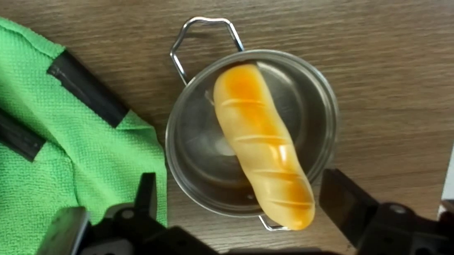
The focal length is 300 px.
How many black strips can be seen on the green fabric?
Two
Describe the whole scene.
A shiny metal pot sits on a brown wood-grain surface, with a long yellow-orange item that looks like a bread roll resting in it and over its rim. A green cloth with black strips lies to the left, and a bit of something white shows at the right edge. Black gripper fingers are visible along the bottom of the view.
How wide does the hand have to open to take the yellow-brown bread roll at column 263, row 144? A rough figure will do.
~3 centimetres
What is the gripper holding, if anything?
Nothing
